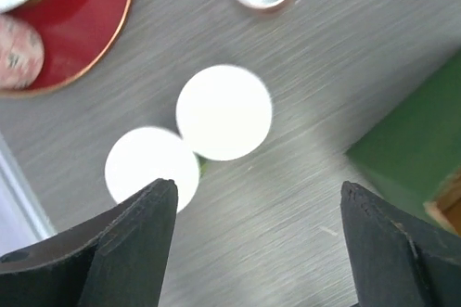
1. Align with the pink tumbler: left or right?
Left.
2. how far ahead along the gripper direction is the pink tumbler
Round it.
9 inches.
